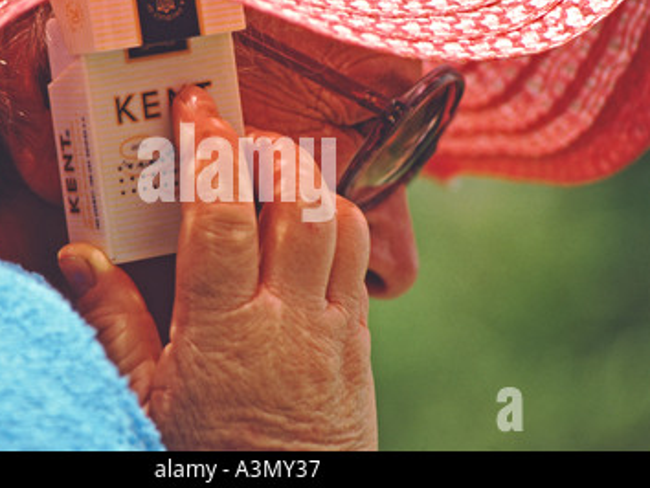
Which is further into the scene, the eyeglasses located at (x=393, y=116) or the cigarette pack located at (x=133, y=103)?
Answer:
eyeglasses
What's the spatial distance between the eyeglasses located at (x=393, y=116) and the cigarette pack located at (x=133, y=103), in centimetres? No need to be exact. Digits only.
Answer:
12
